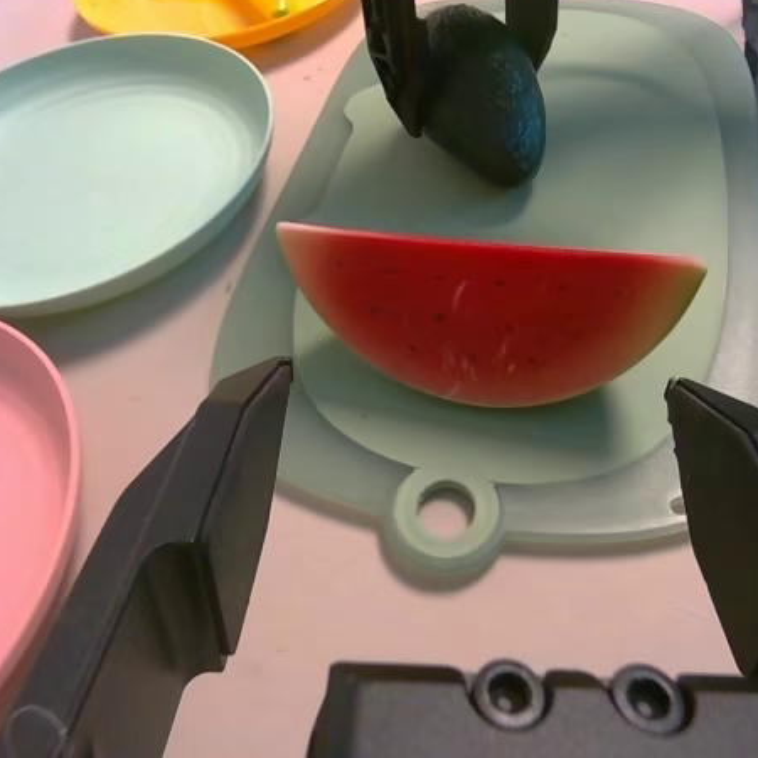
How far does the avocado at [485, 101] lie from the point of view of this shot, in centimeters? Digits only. 27.0
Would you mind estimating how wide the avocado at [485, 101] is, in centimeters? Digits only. 4.7
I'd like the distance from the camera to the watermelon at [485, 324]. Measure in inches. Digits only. 7.6
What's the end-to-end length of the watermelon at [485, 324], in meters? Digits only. 0.104
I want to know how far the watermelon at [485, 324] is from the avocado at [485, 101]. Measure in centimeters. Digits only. 12.1
